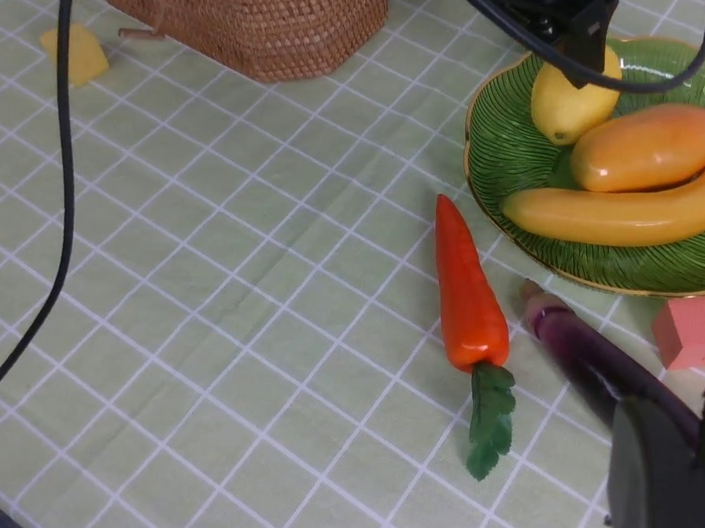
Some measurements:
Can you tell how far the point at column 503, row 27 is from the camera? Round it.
39 cm
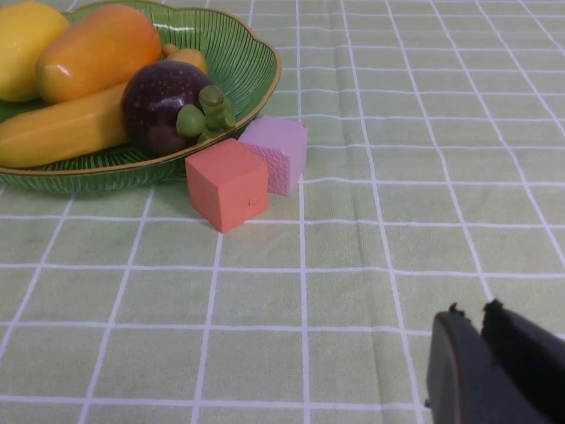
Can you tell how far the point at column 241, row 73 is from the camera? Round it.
43 cm
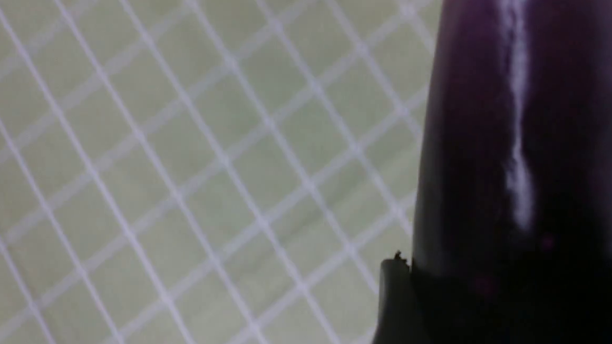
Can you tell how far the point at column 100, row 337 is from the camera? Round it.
32 cm
